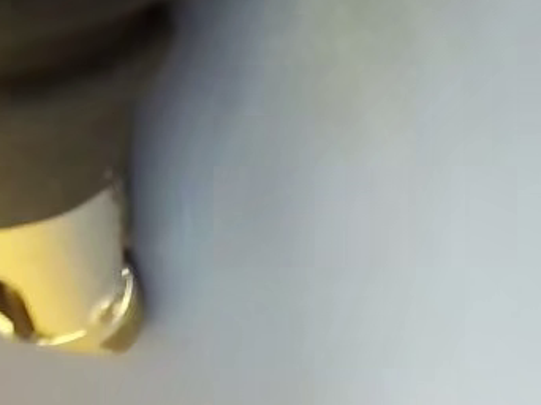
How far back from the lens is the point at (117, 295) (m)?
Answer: 0.102 meters, roughly.
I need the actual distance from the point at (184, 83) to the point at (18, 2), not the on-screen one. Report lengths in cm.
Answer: I get 3.3 centimeters.
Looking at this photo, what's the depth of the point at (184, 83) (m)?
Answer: That's 0.096 meters.
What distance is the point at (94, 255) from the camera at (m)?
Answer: 0.103 meters from the camera.
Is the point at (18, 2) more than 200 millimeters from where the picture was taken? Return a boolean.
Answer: False
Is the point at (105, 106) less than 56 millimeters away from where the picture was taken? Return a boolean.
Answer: False
